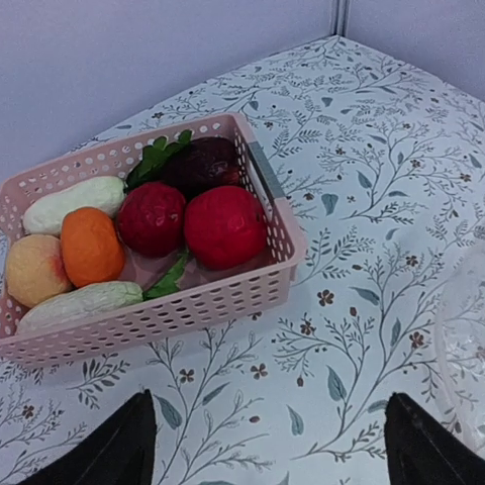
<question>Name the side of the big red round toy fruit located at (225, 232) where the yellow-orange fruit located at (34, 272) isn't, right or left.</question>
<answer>right</answer>
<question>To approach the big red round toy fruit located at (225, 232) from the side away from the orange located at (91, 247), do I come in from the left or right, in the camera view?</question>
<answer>right</answer>
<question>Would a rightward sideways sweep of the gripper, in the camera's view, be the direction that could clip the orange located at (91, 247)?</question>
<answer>no</answer>
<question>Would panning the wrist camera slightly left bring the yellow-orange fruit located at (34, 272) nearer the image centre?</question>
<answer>yes</answer>
